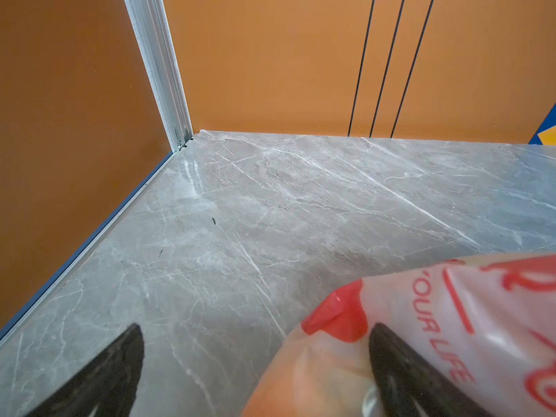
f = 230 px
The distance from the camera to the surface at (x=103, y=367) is 6 cm.
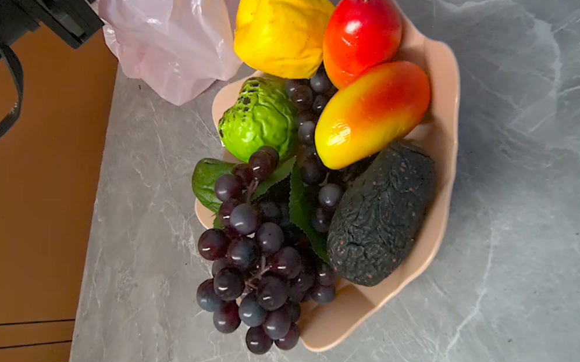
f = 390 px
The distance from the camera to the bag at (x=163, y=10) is 27 cm.
